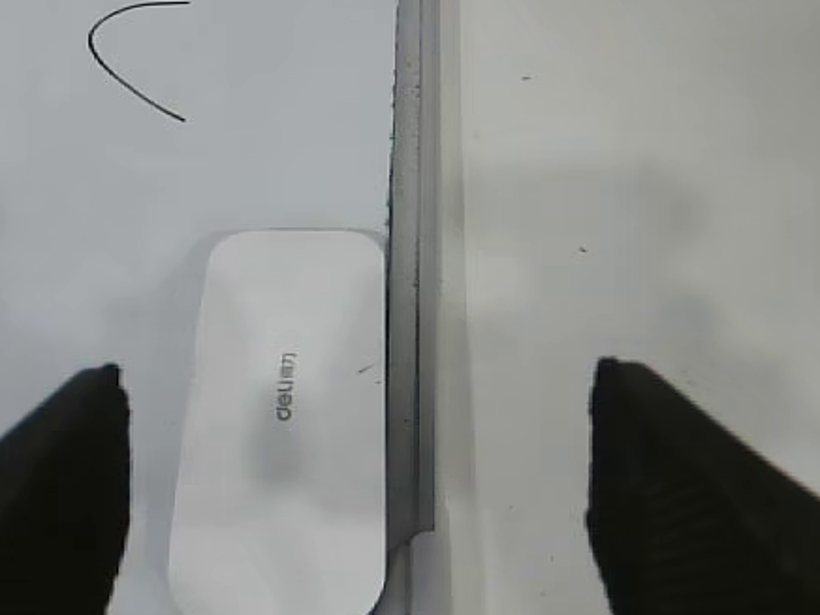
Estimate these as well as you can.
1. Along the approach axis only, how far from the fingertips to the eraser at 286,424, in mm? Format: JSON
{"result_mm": 125}
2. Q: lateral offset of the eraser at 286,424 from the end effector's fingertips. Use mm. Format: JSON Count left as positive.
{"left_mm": 18}
